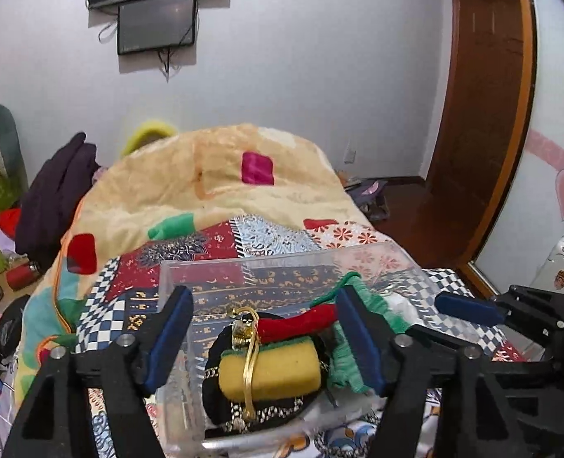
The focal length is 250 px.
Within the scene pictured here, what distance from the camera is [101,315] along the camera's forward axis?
0.229 meters

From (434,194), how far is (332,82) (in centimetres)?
135.6

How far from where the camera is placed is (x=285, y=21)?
41.28 inches

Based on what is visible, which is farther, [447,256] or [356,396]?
[447,256]

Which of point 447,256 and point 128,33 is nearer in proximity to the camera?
point 128,33

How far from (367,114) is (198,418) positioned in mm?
1833

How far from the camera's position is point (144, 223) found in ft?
1.549

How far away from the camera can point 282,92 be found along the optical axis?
4.291 ft

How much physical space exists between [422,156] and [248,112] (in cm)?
161.3

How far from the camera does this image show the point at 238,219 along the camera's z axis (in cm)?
44.4

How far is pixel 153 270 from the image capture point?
30.3 cm

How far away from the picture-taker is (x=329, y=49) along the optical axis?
4.002ft

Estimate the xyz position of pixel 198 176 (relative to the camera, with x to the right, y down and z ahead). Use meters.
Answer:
(-0.197, -0.123, 0.565)

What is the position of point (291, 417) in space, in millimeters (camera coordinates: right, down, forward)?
(9, 133, 143)

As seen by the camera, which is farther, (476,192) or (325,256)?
(476,192)

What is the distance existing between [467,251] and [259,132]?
48.35 inches

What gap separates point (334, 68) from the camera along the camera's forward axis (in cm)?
130.3
